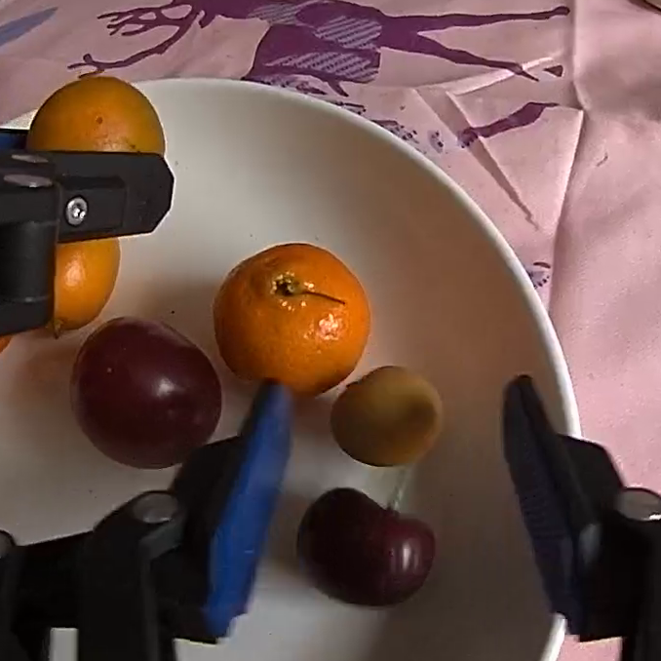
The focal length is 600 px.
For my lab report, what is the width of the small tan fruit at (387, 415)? around 2.7 cm
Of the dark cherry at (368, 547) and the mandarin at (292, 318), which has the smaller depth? the dark cherry
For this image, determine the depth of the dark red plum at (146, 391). around 13.0 cm
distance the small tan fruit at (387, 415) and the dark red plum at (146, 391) around 5.8 cm
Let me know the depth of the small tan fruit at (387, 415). around 13.9 cm
